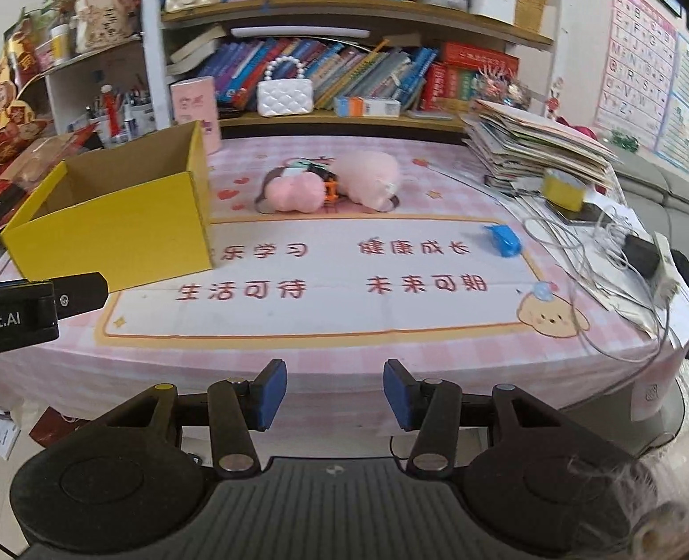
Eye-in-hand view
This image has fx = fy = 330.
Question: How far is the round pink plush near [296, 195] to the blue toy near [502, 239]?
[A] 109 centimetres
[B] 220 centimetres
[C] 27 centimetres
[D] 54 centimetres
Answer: C

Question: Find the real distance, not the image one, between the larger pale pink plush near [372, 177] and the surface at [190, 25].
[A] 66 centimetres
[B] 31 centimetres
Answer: A

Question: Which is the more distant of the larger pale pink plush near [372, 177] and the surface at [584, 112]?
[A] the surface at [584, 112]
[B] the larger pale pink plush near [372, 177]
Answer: A

